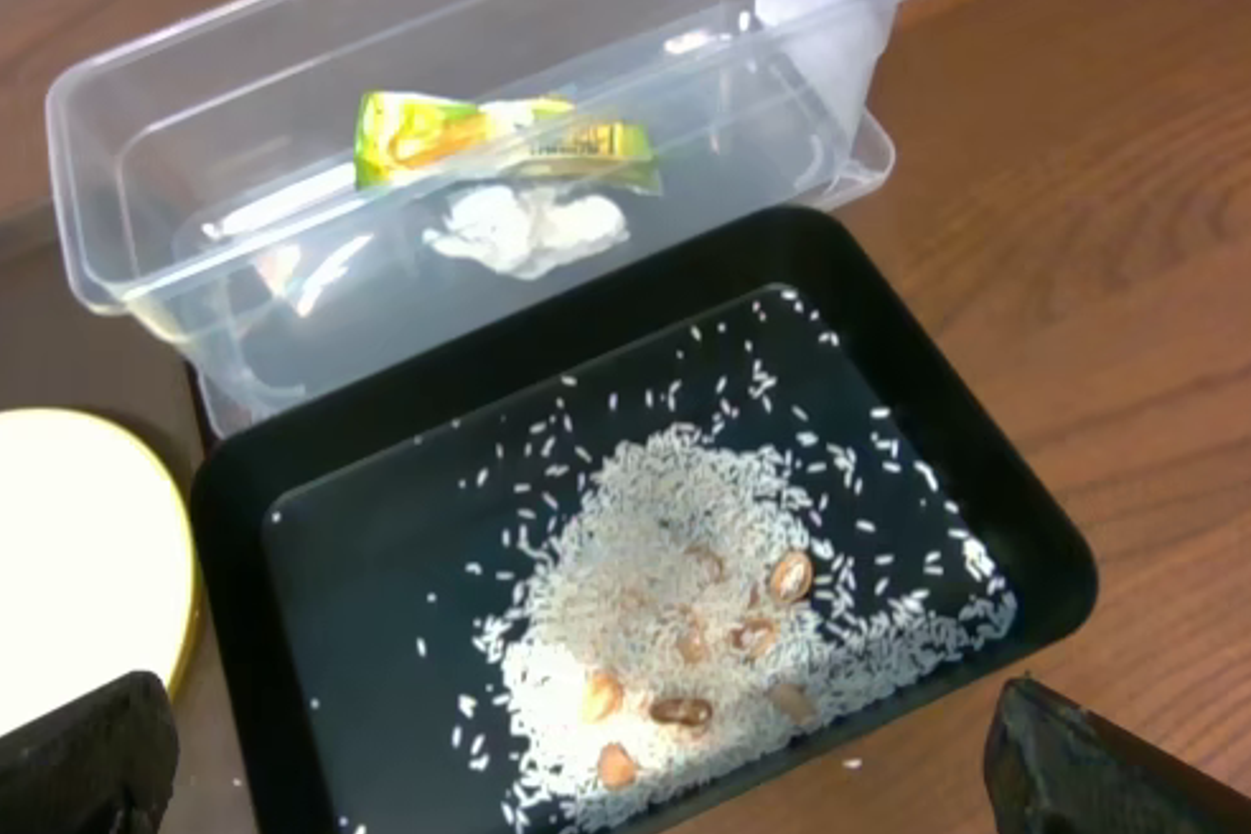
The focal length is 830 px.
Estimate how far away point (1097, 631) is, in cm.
27.4
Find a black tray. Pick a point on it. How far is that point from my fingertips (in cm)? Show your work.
Where the fingertips would meet: pixel (567, 749), depth ≈ 9.5 cm
Black tray: pixel (341, 525), depth ≈ 32.7 cm
Forward = object depth - fingertip depth = 32.7 - 9.5 = 23.2 cm
Right of the fingertips ≈ -9.0 cm
Down from the fingertips ≈ -0.4 cm
Straight-line distance = √(forward² + right² + down²) = √(23.2² + (-9.0)² + (-0.4)²) = 24.9 cm
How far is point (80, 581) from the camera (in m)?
0.330
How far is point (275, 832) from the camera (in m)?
0.254
